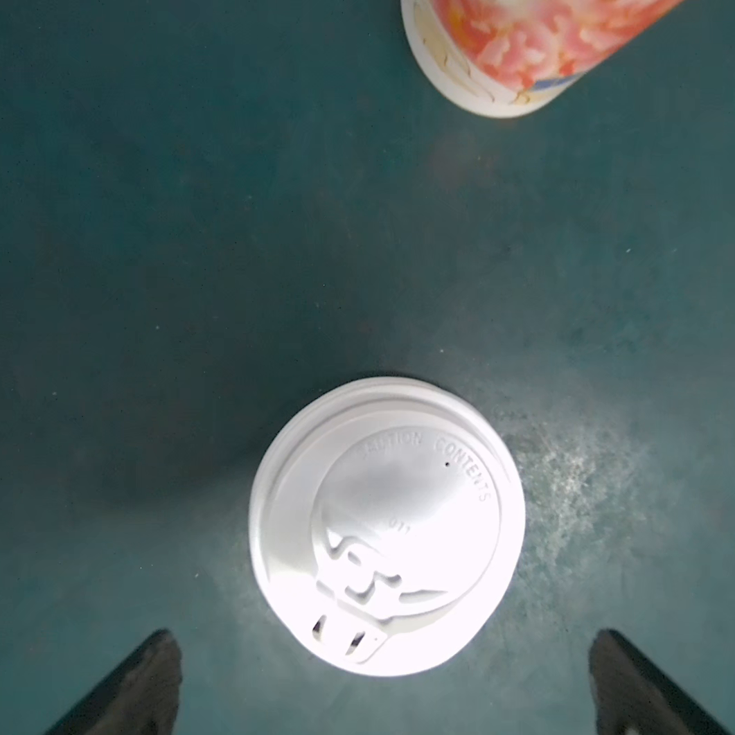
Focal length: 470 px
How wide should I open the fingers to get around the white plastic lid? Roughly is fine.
9 centimeters.
